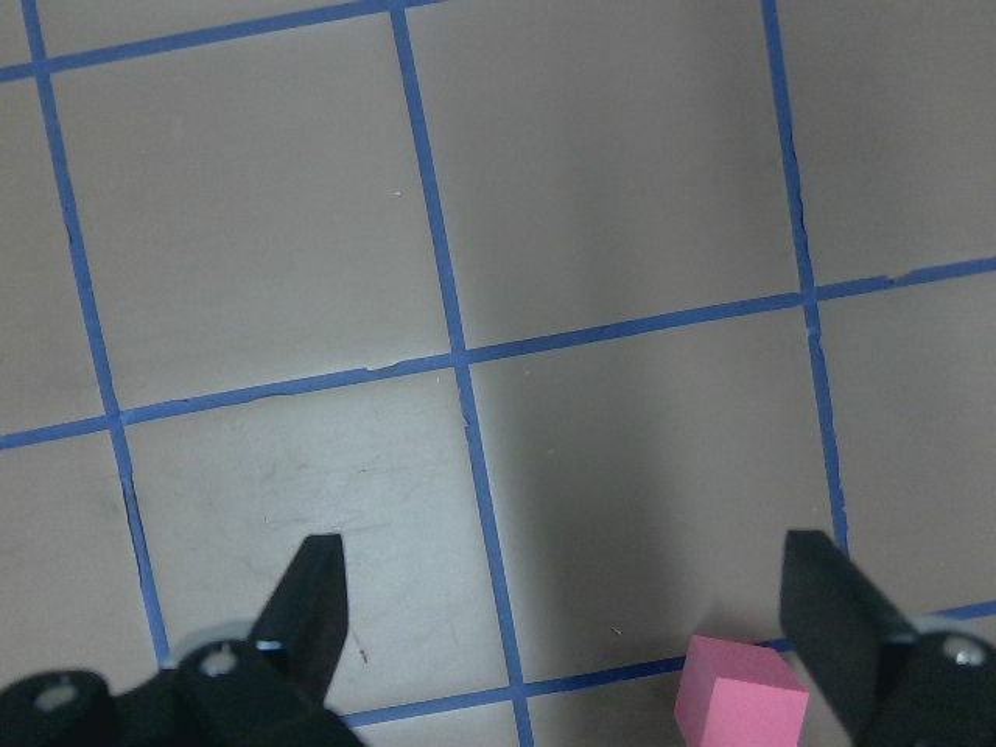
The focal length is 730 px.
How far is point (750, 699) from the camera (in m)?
0.448
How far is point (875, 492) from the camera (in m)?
0.501
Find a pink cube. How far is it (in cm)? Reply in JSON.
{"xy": [741, 699], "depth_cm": 44.8}
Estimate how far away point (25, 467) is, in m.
0.494
